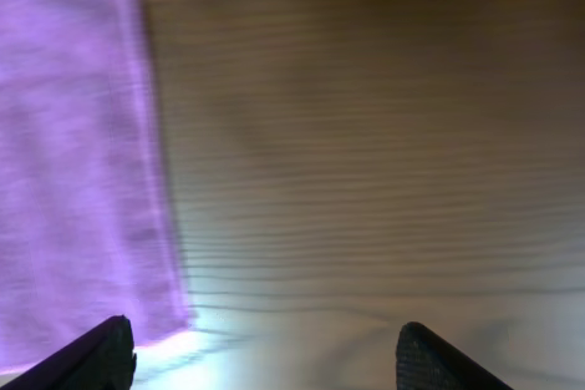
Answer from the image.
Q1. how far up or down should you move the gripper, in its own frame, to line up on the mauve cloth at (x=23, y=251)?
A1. Down 4.0 centimeters

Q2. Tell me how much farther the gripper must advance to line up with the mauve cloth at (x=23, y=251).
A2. 11.2 centimeters

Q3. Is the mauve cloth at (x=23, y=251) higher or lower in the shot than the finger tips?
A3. Higher

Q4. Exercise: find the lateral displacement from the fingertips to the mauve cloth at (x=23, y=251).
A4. Left 13.0 centimeters

